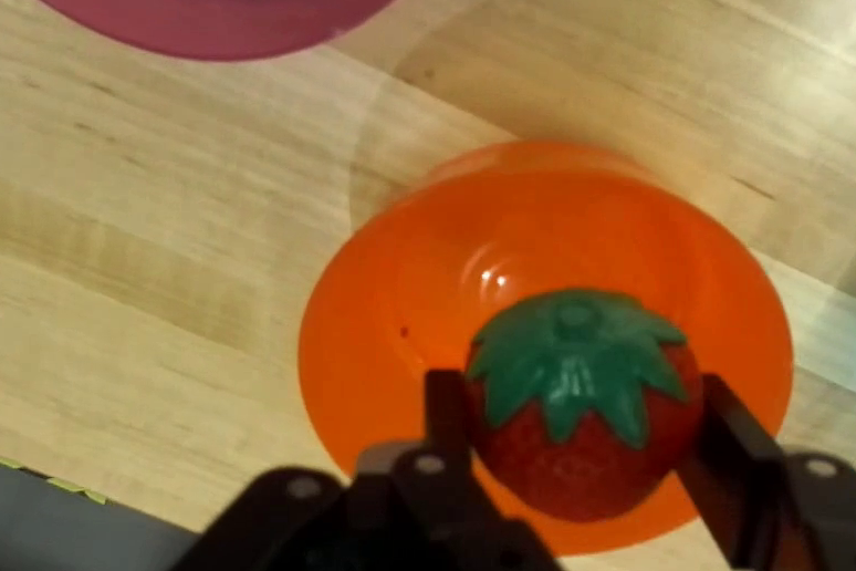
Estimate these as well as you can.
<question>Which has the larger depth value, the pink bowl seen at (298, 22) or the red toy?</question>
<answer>For the pink bowl seen at (298, 22) versus the red toy, the deeper object is the pink bowl.</answer>
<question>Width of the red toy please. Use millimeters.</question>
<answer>The width of the red toy is 39 mm.</answer>
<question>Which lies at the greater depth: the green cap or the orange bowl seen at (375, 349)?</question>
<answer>From the camera's viewpoint, the farther of the green cap and the orange bowl seen at (375, 349) is the orange bowl.</answer>
